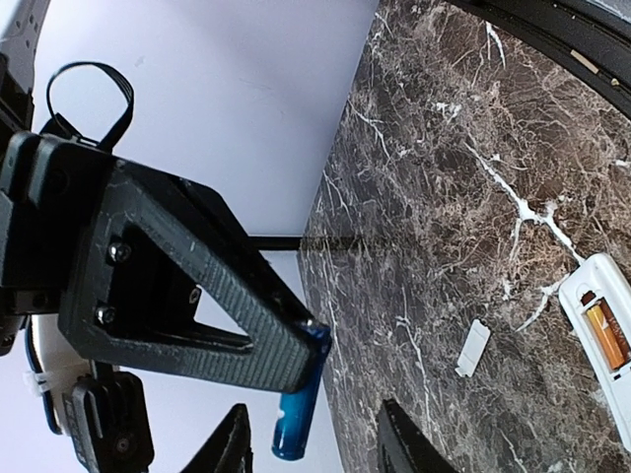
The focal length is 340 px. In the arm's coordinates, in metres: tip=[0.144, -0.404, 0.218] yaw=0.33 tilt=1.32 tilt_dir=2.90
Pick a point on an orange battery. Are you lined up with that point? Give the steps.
Orange battery: at (596, 317)
Where the gripper would land if it went straight down: (616, 326)
Error right in the picture ≈ -0.008 m
Error up in the picture ≈ 0.009 m
Picture right, in the arm's axes = (cos(yaw), sin(yaw)) = (cos(0.33), sin(0.33)) = (0.946, 0.324)
Picture up, in the arm's axes = (-sin(yaw), cos(yaw)) = (-0.324, 0.946)
Move = error right × picture right + error up × picture up = -0.008 × (0.946, 0.324) + 0.009 × (-0.324, 0.946) = (-0.010, 0.006) m
Target = tip + move = (0.144, -0.404) + (-0.010, 0.006) = (0.134, -0.398) m
Length of the move = √((-0.010)² + 0.006²) = 0.012 m
Lined up (within 0.02 m)? 0.012 < 0.02, so yes
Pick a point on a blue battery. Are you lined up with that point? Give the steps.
Blue battery: at (292, 429)
Where the gripper would land if it went straight down: (616, 326)
Error right in the picture ≈ 0.009 m (as if seen from straight overhead; perspective puts the point's pixel left of the landing spot)
Error up in the picture ≈ 0.001 m
Picture right, in the arm's axes = (cos(yaw), sin(yaw)) = (cos(0.33), sin(0.33)) = (0.946, 0.324)
Picture up, in the arm's axes = (-sin(yaw), cos(yaw)) = (-0.324, 0.946)
Move = error right × picture right + error up × picture up = 0.009 × (0.946, 0.324) + 0.001 × (-0.324, 0.946) = (0.008, 0.004) m
Target = tip + move = (0.144, -0.404) + (0.008, 0.004) = (0.152, -0.400) m
Length of the move = √(0.008² + 0.004²) = 0.009 m
Lined up (within 0.02 m)? 0.009 < 0.02, so yes
